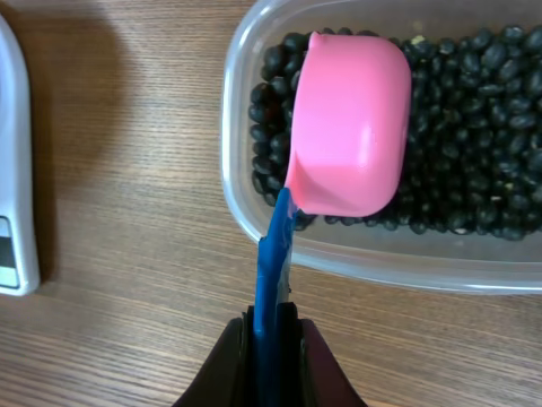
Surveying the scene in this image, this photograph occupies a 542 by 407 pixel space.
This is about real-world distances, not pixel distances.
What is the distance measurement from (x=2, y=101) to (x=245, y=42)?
0.635 feet

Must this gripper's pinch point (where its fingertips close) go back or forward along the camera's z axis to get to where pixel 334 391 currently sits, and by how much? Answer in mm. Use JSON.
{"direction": "back", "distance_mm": 35}

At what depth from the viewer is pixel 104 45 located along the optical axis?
24.5cm

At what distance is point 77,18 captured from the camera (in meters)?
0.248

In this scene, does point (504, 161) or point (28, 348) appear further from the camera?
point (28, 348)

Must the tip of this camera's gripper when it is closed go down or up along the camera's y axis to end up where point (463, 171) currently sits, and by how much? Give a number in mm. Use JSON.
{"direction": "up", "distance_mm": 50}

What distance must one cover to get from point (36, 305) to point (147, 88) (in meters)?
0.191

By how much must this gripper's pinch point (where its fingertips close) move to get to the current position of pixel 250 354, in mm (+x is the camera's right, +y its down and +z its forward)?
(-5, -2, -16)

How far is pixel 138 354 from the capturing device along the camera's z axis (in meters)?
0.266

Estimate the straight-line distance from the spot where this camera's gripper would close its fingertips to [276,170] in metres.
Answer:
0.084

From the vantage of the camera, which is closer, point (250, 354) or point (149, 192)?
point (250, 354)

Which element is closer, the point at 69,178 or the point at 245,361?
the point at 245,361

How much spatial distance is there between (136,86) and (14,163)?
0.328 feet

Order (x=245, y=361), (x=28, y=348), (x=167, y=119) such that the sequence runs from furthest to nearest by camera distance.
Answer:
(x=28, y=348) > (x=167, y=119) > (x=245, y=361)

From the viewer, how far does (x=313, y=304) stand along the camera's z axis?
0.226m

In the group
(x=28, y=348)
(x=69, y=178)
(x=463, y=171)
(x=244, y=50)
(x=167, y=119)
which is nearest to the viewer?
(x=244, y=50)

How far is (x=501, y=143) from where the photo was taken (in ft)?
0.541

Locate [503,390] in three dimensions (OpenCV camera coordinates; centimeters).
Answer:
(13.1, 10.5, 20.3)

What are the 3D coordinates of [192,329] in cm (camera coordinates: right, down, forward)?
(-5.4, 8.6, 25.1)

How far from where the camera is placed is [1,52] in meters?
0.240

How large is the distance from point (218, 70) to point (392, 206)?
133mm

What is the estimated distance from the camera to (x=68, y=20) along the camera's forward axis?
0.822ft

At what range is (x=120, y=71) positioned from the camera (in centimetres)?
24.4

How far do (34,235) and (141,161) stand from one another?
103mm

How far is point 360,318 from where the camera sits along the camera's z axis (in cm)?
22.0

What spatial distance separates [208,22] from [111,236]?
0.159m

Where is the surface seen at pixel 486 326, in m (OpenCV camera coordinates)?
(0.120, 0.068, 0.202)
